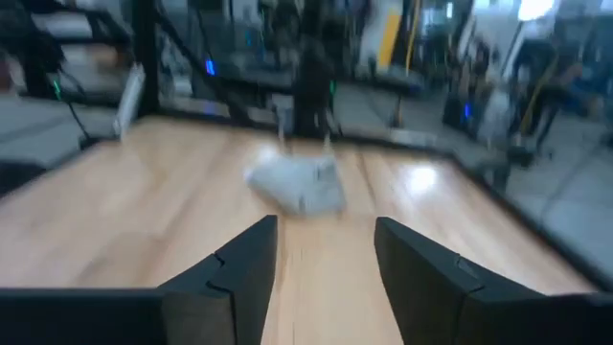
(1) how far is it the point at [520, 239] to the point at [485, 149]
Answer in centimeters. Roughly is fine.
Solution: Straight line: 336cm.
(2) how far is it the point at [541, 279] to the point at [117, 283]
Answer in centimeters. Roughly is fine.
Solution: Straight line: 47cm.
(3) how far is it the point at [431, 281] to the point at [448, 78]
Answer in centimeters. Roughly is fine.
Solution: Straight line: 403cm.
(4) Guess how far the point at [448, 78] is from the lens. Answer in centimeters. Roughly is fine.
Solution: It's roughly 357cm from the lens.
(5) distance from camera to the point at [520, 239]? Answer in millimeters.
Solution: I'd say 459mm.
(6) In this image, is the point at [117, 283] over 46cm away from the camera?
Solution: Nope
